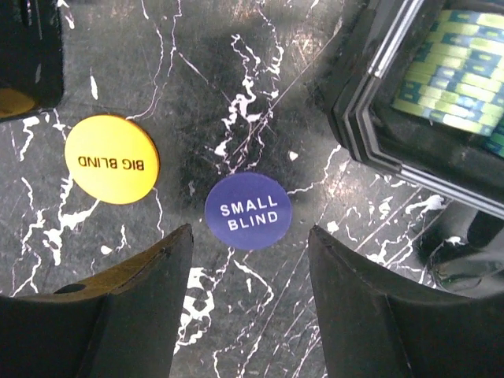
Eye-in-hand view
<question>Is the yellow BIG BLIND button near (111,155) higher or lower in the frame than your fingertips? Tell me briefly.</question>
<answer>The yellow BIG BLIND button near (111,155) is higher in the frame.</answer>
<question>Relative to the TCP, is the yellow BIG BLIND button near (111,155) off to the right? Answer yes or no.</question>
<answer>no</answer>
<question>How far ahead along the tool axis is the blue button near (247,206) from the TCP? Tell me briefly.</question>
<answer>2.1 centimeters from the fingertips.</answer>
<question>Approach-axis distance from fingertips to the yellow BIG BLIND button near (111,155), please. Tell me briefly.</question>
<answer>Approximately 3.4 centimeters.</answer>
